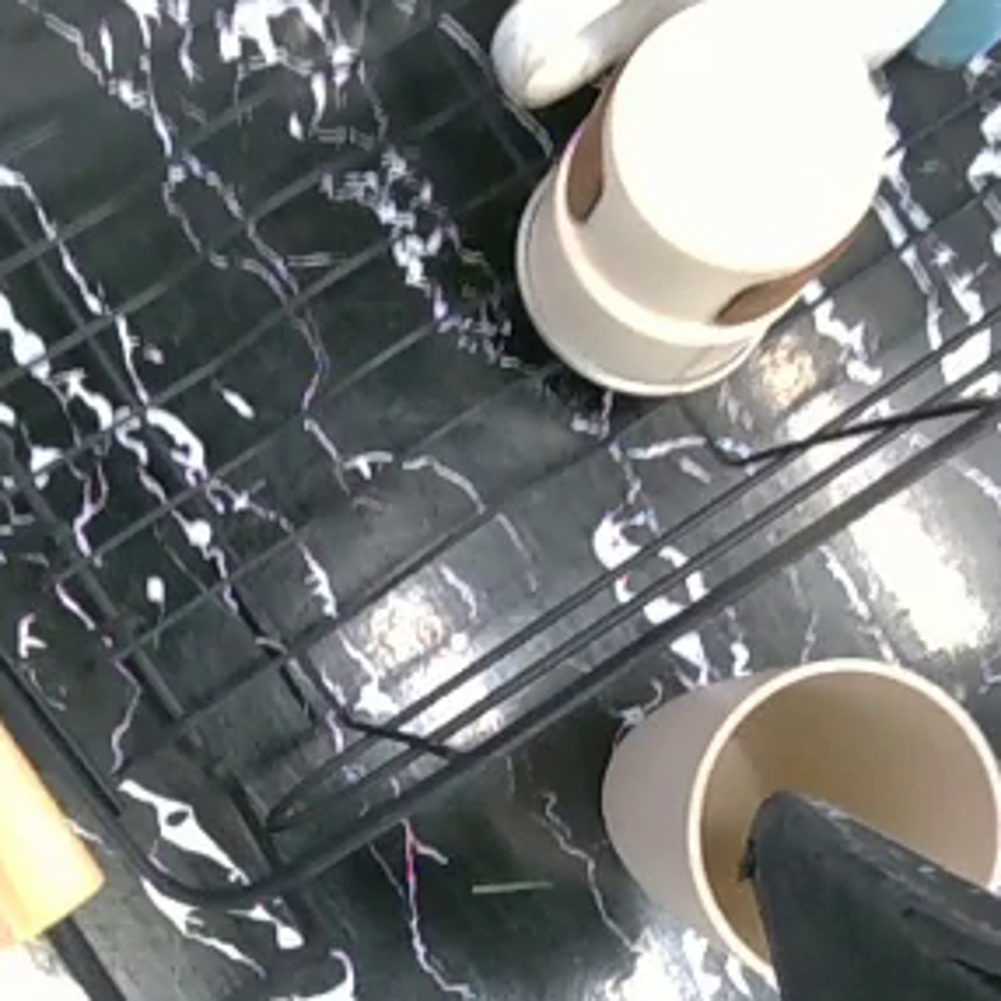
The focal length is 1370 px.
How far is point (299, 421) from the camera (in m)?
0.402
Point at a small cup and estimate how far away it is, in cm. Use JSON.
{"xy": [715, 176], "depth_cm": 30.9}
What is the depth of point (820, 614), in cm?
42.6
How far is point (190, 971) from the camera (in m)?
0.393
